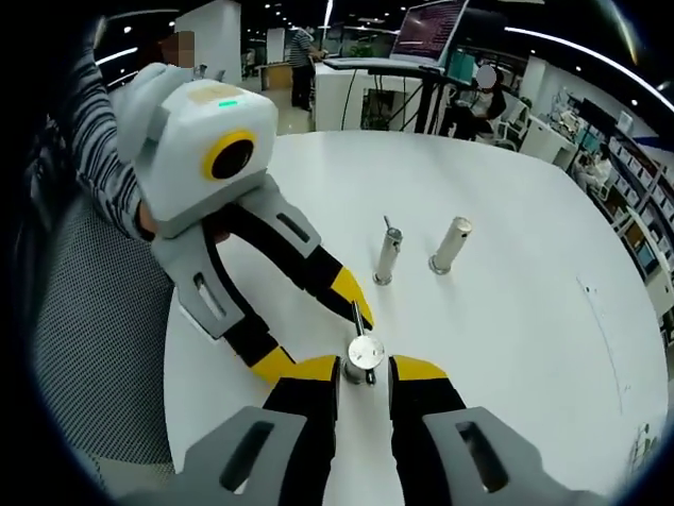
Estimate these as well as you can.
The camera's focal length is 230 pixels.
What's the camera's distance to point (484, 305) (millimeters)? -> 194 mm.
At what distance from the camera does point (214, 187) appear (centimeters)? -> 9.5 cm.
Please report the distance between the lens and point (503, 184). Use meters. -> 0.354 m.
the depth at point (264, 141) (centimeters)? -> 9.6 cm.
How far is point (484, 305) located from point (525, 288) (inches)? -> 3.2 in.
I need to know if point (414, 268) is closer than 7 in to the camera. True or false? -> False.
